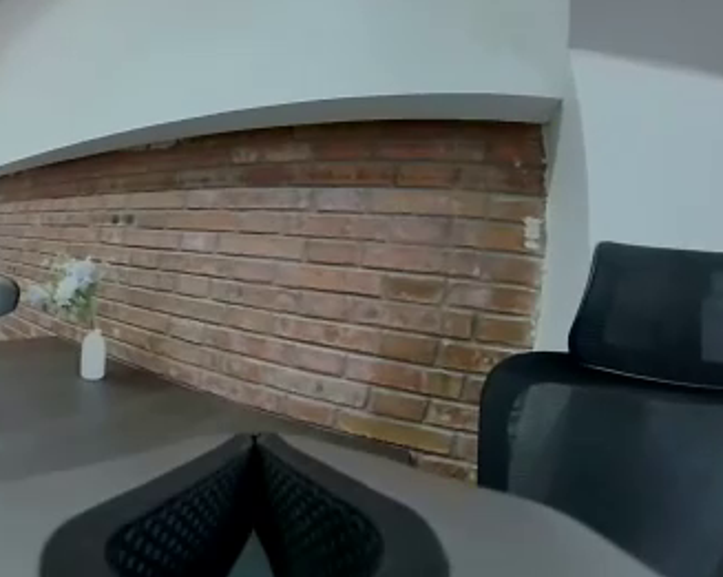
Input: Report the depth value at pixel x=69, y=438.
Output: The camera is 38.0 cm from pixel x=69, y=438.
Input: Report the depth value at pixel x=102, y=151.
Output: The camera is 78.3 cm from pixel x=102, y=151.
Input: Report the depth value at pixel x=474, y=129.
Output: The camera is 65.5 cm from pixel x=474, y=129.
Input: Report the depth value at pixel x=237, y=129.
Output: The camera is 69.4 cm from pixel x=237, y=129.
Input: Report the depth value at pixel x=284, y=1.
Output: The camera is 58.4 cm from pixel x=284, y=1.
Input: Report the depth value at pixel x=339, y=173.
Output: The camera is 70.1 cm from pixel x=339, y=173.
